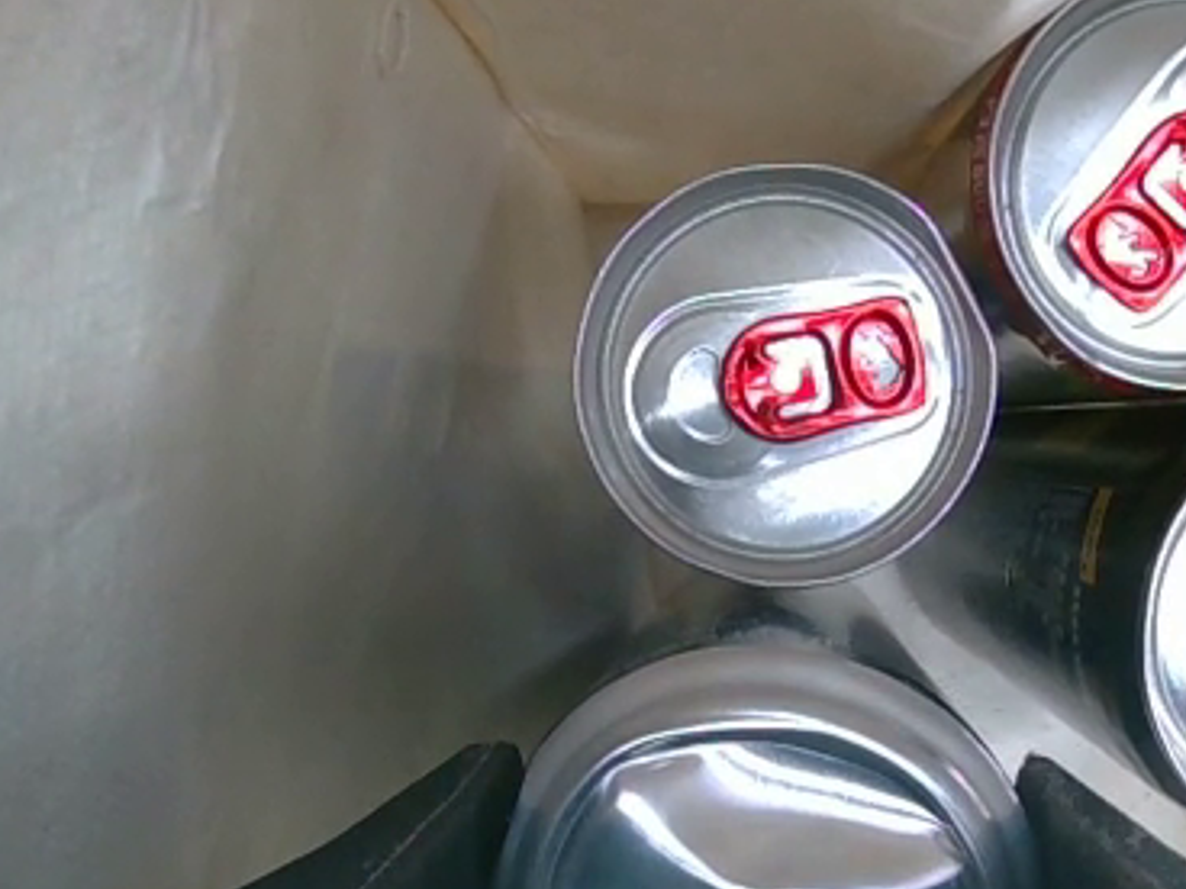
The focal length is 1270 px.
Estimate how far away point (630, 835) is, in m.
0.122
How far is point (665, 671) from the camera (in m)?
0.128
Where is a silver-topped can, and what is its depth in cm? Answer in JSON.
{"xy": [784, 359], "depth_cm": 15.3}
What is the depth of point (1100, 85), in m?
0.150
